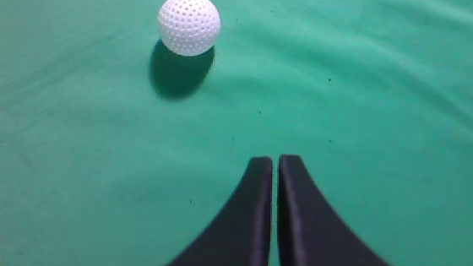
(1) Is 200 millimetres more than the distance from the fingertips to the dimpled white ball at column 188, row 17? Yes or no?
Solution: yes
